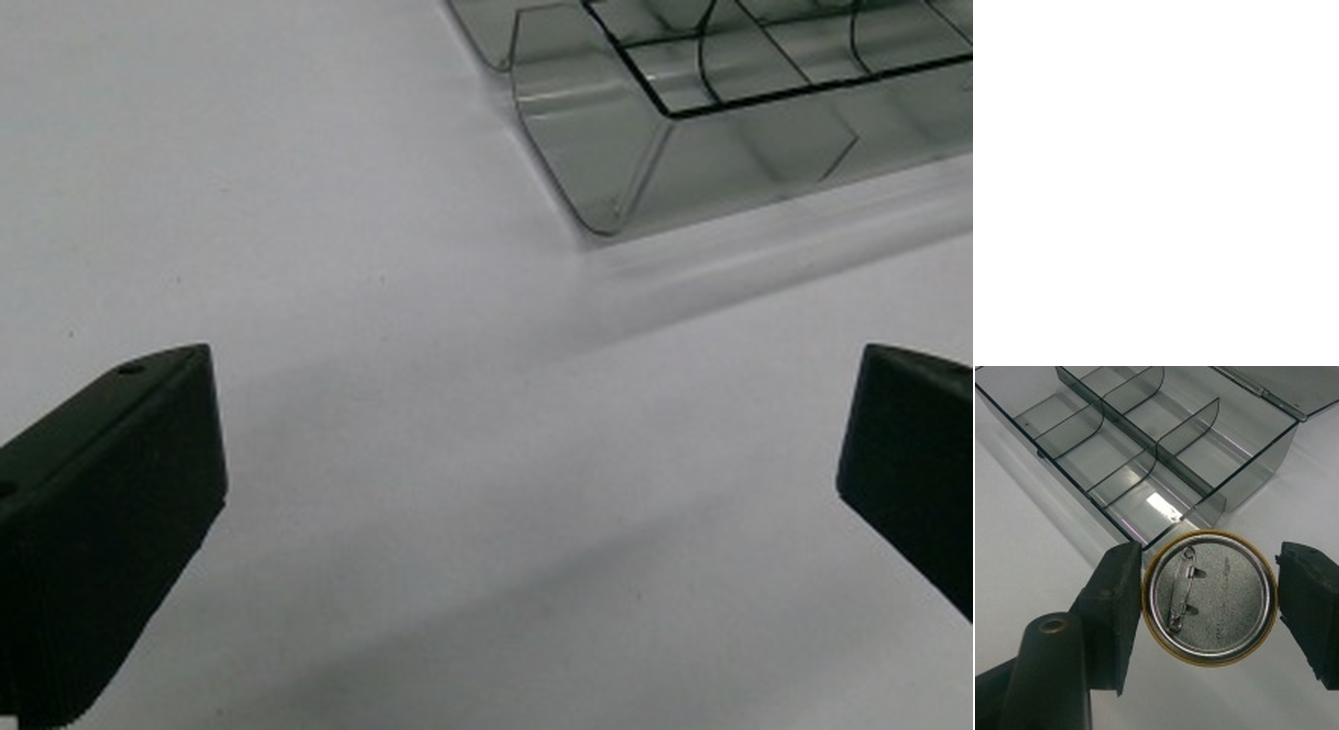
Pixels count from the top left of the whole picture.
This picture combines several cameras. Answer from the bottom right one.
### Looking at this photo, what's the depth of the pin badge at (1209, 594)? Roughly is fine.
Roughly 0.10 m from the viewpoint.

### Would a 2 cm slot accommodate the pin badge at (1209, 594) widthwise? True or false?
False.

